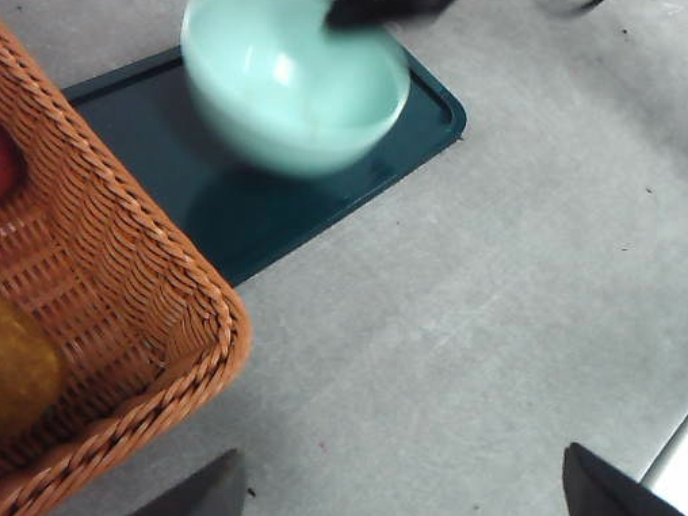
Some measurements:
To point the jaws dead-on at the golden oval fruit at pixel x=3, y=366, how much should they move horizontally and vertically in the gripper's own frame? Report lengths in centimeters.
Go 16.7 cm left and 3.7 cm down.
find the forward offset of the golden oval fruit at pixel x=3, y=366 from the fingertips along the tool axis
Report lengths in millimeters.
126 mm in the pointing direction.
